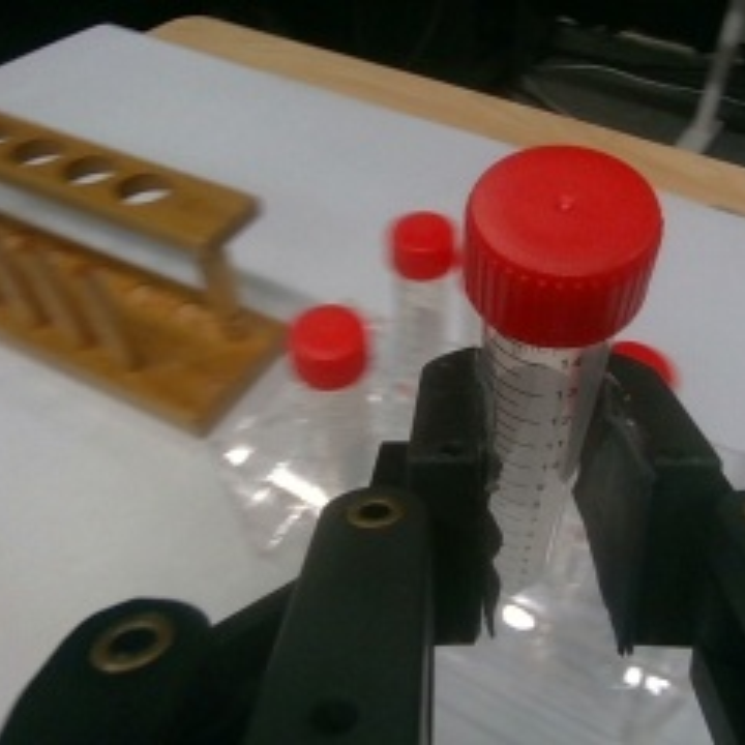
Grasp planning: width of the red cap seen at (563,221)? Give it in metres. 0.017m
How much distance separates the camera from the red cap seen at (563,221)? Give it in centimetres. 6.1cm
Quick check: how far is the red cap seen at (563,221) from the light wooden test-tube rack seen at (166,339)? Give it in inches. 11.6in
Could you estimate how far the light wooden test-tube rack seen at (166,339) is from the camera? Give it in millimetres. 315mm
